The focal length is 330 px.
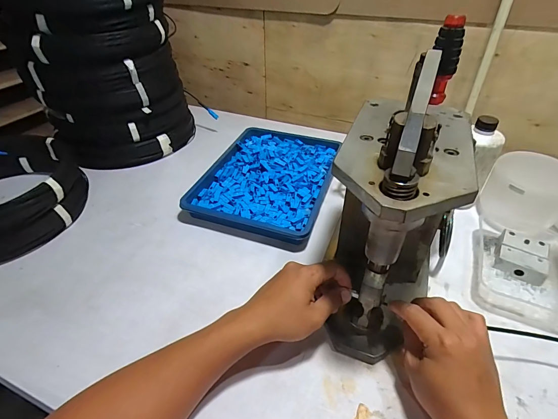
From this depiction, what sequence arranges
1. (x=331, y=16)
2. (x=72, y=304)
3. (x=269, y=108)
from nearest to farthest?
(x=72, y=304) < (x=331, y=16) < (x=269, y=108)

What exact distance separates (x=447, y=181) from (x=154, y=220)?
474mm

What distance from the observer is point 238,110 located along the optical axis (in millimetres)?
1027

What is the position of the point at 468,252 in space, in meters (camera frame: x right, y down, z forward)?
(0.307, 0.069, 0.528)

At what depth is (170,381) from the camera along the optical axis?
0.32 m

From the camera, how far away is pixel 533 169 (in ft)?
1.77

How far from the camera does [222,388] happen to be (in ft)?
1.21

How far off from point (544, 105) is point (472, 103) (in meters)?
0.19

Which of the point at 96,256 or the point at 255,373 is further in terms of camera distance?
the point at 96,256

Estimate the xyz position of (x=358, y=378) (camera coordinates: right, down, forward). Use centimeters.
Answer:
(9.3, 19.7, 38.1)

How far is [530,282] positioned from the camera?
1.554ft

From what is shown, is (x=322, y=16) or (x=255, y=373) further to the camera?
(x=322, y=16)

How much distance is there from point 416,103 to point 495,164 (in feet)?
1.19

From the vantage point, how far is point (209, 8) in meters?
0.88

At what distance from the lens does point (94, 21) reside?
1.837 ft

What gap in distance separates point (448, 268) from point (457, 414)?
25.5 centimetres

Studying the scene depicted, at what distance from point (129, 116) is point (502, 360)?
73.3cm

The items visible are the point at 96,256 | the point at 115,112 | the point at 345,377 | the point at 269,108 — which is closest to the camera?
the point at 345,377

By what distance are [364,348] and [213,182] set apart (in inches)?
15.92

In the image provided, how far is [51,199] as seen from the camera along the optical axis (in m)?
0.52

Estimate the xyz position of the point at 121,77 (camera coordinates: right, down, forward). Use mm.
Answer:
(-296, -247, 610)

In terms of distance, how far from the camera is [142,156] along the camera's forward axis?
71.1 cm

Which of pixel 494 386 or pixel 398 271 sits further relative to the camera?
pixel 398 271
